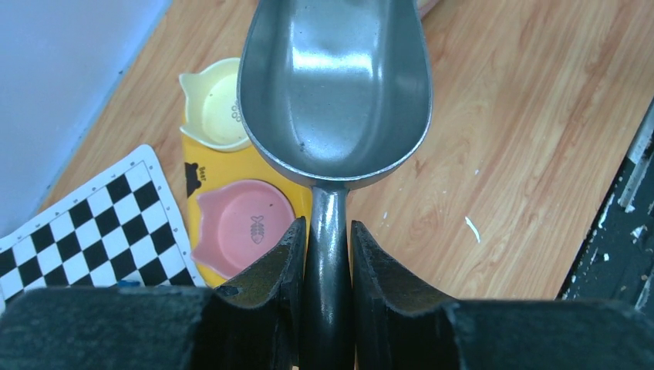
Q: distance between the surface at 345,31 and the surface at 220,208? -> ~32.5 cm
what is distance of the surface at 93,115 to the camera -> ~55.9 cm
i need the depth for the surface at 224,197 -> ~43.3 cm
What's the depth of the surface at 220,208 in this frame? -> ~43.9 cm
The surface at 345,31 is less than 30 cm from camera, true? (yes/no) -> yes
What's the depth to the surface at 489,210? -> ~40.4 cm
